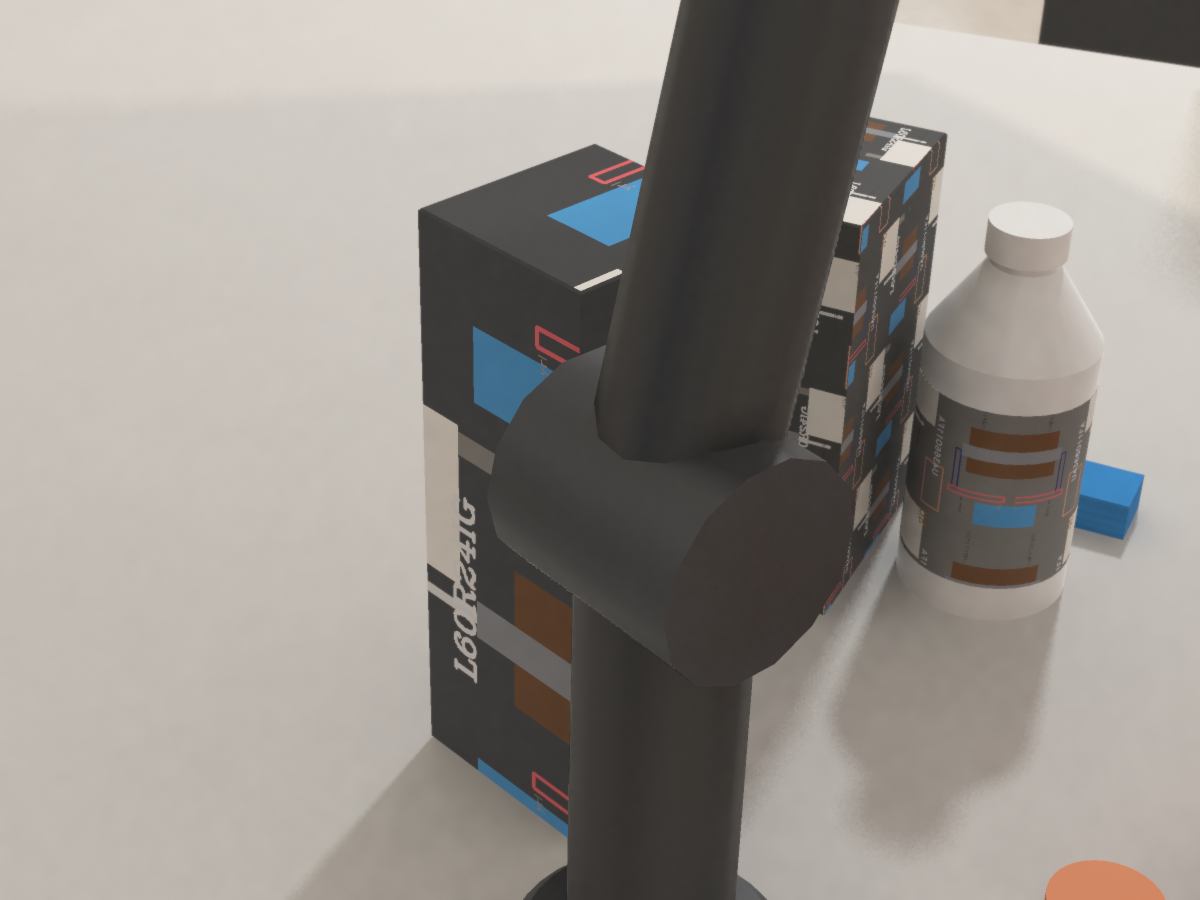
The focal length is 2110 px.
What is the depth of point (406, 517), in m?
0.861
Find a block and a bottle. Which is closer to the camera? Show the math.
Block: at (1108, 499), depth ≈ 85.4 cm
Bottle: at (1001, 426), depth ≈ 76.4 cm
Comparison: 76.4 < 85.4
Closer: bottle
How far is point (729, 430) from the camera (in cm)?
50.3
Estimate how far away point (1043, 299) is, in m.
0.754
